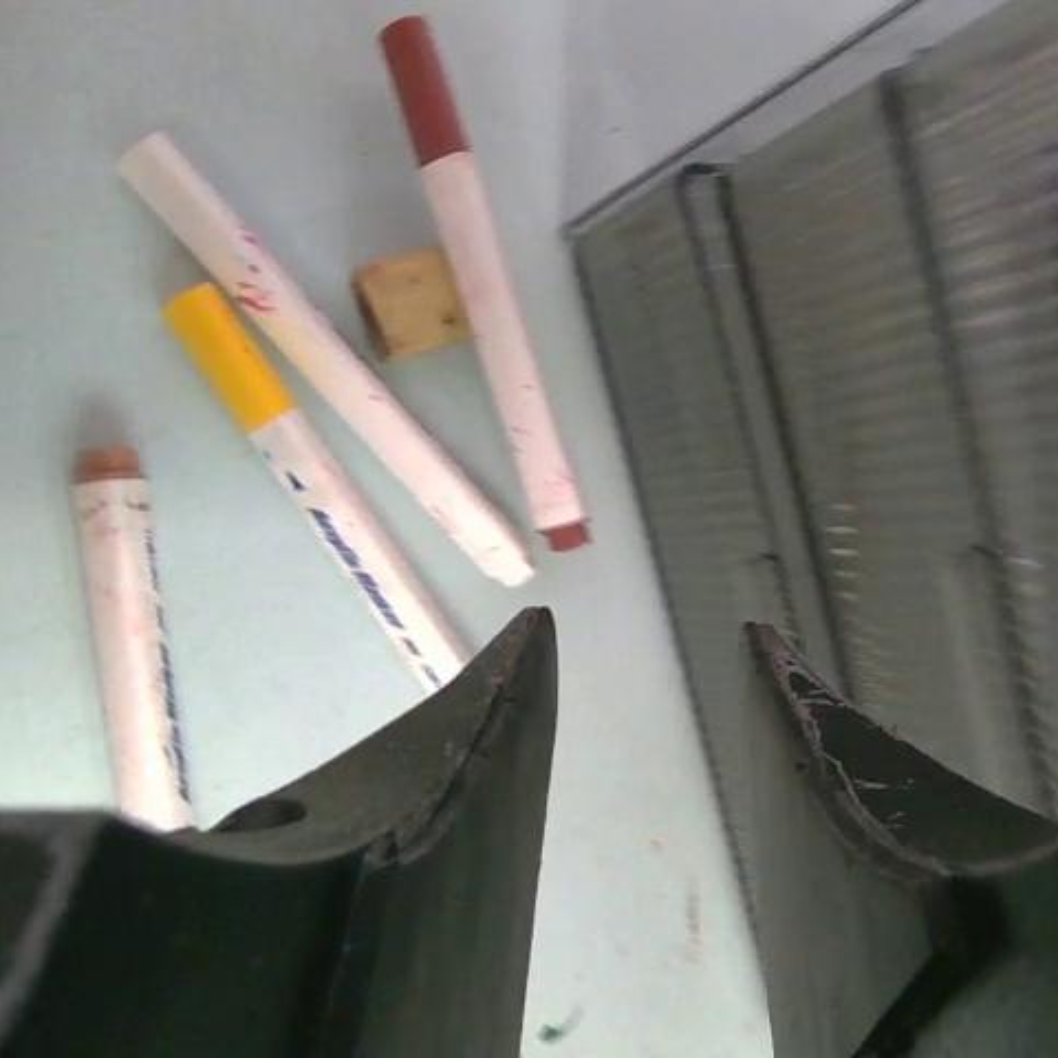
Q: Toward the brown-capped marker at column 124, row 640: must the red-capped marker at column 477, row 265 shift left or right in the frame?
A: left
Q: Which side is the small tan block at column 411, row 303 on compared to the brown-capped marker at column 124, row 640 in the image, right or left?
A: right
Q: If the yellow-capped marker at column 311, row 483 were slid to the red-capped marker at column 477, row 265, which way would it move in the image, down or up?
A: up
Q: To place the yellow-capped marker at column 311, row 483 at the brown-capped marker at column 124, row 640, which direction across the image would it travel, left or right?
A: left
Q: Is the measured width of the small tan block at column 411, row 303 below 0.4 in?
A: no
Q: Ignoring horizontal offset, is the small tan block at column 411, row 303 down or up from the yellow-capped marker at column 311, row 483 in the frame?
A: up
